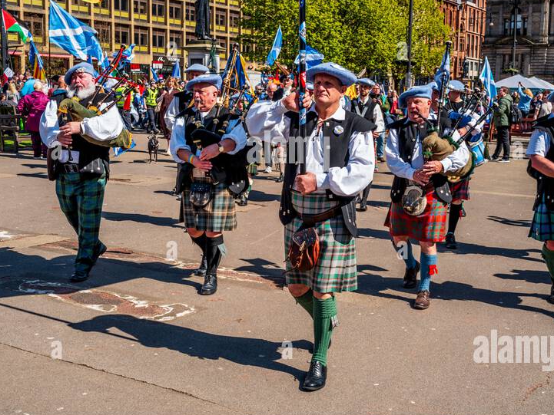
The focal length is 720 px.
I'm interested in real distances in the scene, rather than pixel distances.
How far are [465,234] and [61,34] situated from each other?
8016mm

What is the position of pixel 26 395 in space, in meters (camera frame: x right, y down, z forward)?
(-1.56, 1.17, 4.51)

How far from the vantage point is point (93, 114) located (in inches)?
276

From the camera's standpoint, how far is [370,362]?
523 cm

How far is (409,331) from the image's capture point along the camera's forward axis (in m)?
5.91

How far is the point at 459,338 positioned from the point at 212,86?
331 centimetres

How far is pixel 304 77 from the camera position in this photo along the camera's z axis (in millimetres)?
4892

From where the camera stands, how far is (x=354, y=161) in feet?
15.4

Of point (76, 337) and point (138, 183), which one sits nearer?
point (76, 337)

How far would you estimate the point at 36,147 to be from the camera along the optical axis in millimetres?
17497

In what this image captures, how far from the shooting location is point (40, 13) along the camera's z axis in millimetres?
60530

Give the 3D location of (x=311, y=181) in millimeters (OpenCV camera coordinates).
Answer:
(224, -170, 4623)

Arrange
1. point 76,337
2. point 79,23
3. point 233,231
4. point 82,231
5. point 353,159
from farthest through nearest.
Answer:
point 79,23, point 233,231, point 82,231, point 76,337, point 353,159

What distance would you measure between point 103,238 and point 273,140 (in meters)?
3.77

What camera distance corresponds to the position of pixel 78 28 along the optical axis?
43.3 feet

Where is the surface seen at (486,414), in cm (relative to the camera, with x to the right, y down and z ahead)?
(128, 127, 439)

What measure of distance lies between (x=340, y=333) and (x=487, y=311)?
1.56 m

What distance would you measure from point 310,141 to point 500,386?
6.84 ft

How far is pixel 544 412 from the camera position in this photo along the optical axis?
4.44m

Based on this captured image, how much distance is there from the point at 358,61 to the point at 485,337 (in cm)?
4657

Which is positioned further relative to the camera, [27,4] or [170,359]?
[27,4]

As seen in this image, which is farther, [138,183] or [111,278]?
[138,183]

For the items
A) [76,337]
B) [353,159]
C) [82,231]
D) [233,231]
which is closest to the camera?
[353,159]
